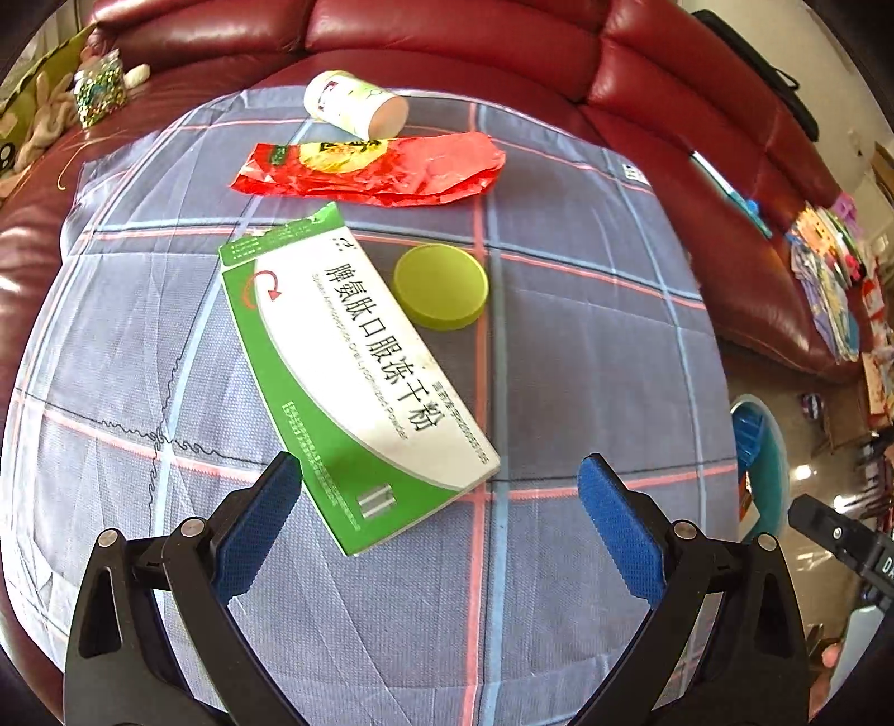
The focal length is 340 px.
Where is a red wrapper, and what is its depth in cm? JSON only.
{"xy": [380, 168], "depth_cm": 23.1}
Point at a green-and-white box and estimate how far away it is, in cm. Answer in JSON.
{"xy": [357, 385], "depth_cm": 13.5}
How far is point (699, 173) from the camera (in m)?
0.587
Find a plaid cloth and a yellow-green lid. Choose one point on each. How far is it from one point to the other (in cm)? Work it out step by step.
Plaid cloth: pixel (586, 358), depth ≈ 20.2 cm
Yellow-green lid: pixel (441, 285), depth ≈ 19.1 cm
Offset in the image plane ≈ 10.1 cm
Depth offset = 20.2 - 19.1 = 1.1 cm
Distance = sqrt(offset in the image plane^2 + depth offset^2) = sqrt(10.1^2 + 1.1^2) = 10.2 cm
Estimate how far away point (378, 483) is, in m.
0.122
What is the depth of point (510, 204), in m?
0.248
